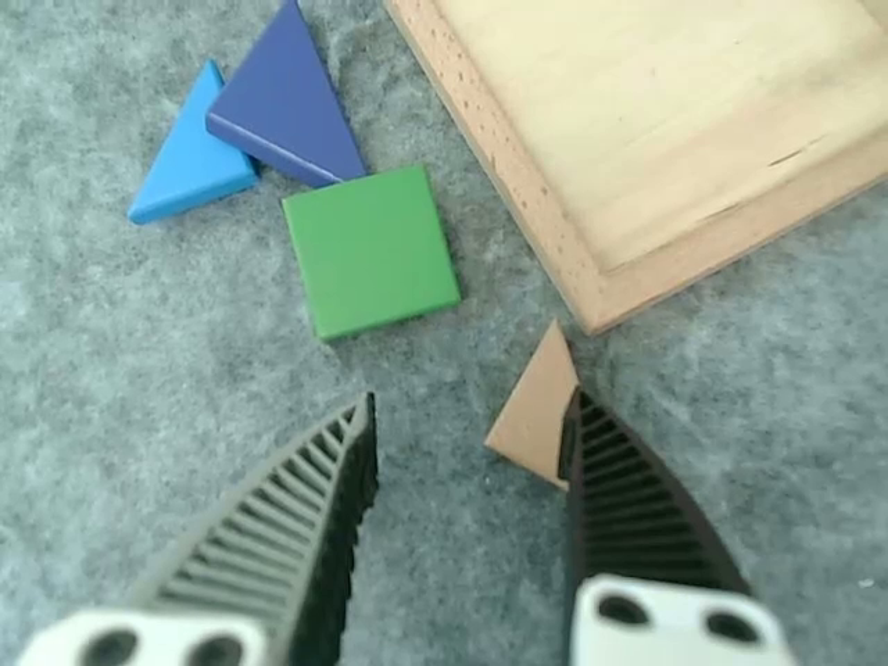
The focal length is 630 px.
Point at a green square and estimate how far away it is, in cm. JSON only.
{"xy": [372, 251], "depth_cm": 13.1}
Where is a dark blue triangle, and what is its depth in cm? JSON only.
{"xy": [285, 104], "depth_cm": 14.5}
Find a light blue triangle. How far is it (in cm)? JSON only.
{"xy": [186, 161], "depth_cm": 14.8}
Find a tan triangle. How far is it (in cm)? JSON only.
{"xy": [537, 408], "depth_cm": 13.4}
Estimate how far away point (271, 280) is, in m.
0.147
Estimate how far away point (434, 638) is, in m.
0.135
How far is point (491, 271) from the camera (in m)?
0.147
